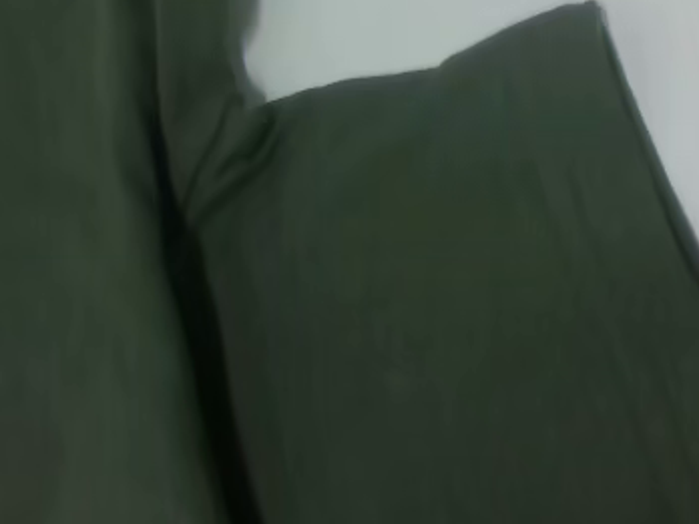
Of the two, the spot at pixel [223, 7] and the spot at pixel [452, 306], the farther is the spot at pixel [223, 7].
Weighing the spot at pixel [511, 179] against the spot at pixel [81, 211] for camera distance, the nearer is the spot at pixel [511, 179].
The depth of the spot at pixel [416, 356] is 0.24 m.
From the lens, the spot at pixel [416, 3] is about 0.27 m away.
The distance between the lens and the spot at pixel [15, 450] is 0.27 m.
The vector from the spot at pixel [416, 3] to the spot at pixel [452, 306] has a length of 0.07 m.
